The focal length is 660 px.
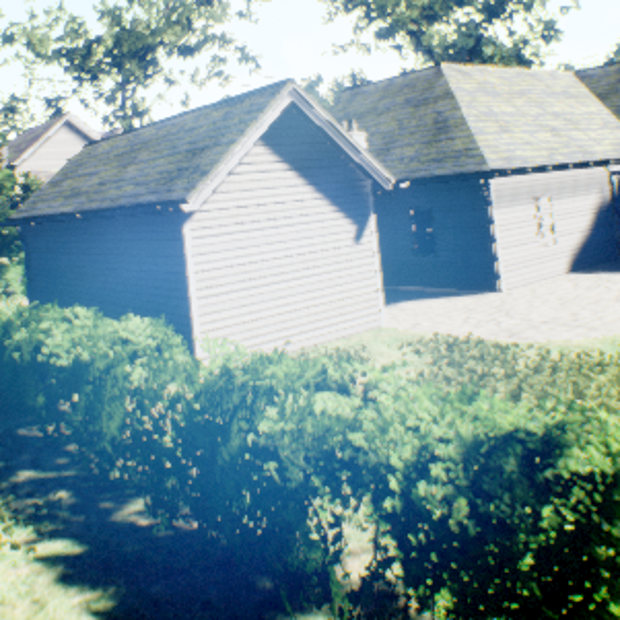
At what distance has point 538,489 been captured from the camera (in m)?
4.11

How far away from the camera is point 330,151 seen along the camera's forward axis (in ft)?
48.7

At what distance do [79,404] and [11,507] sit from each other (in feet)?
4.50

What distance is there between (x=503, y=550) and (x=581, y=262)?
65.4 ft

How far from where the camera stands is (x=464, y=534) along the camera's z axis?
4215 millimetres

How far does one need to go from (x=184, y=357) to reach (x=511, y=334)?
8.96 meters

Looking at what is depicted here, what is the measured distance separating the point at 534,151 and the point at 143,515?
17.5 metres

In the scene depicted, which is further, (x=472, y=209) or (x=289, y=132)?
(x=472, y=209)

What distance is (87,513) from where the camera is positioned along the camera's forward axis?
300 inches

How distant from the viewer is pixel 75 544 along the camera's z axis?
22.8ft

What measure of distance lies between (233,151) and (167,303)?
11.3 feet

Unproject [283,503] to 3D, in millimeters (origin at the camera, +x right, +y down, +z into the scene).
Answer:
(-237, 1470, 5669)

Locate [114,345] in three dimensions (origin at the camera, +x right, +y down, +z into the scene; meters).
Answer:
(-2.52, 0.40, 8.53)

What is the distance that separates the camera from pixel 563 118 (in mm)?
24753

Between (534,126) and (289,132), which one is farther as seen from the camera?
(534,126)

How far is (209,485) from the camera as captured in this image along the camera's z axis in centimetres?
648

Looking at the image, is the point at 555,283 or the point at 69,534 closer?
the point at 69,534

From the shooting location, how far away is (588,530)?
3642 mm

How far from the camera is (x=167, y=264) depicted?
43.5 ft

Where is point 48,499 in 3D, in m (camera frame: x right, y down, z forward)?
(-2.99, 2.07, 7.85)

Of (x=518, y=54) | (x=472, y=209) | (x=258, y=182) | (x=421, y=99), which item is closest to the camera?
(x=258, y=182)

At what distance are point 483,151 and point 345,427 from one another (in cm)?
1612

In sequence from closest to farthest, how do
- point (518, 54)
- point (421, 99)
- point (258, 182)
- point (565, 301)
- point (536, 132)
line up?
point (258, 182) < point (565, 301) < point (536, 132) < point (421, 99) < point (518, 54)
